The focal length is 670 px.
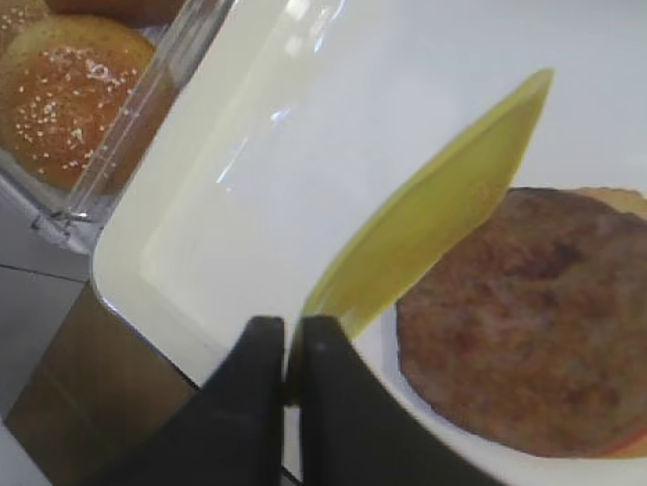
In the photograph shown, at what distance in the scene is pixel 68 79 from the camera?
32.6 cm

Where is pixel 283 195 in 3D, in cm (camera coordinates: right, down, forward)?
(-1.9, -2.3, 32.2)

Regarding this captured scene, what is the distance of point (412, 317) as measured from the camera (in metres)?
0.245

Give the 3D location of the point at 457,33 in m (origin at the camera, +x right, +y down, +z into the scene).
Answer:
(0.059, -0.092, 0.298)

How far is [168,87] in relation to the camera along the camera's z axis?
327 millimetres

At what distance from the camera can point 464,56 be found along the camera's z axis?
0.966ft

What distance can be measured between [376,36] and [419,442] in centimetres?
26.7

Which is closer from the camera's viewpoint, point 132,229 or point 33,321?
point 132,229

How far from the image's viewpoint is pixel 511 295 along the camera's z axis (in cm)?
23.2

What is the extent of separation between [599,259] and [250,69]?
0.654 ft

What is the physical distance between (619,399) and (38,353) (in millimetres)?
1439

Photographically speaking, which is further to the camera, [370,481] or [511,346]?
[511,346]

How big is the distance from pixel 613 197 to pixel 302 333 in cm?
16.3

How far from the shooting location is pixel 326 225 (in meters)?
0.308

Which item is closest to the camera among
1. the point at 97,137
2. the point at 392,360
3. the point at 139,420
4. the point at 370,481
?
the point at 370,481

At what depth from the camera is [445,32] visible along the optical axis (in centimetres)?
30.1

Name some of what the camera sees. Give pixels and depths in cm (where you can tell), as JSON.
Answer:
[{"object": "cream tray", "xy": [173, 230], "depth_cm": 34.6}, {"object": "cheese", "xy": [431, 215]}]

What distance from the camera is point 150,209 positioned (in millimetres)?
345
